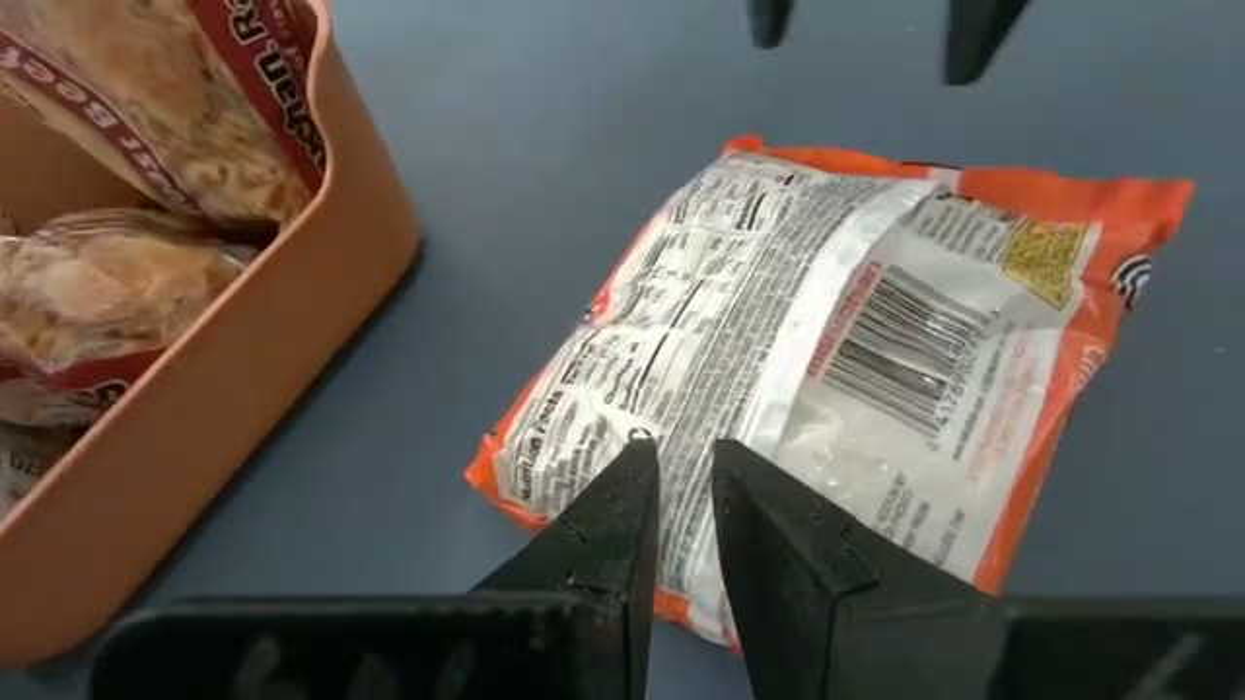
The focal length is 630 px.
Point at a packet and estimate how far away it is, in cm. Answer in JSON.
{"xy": [858, 310], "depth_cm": 12.4}
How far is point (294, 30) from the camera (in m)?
0.174
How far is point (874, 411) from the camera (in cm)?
11.5
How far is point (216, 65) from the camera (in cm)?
16.2
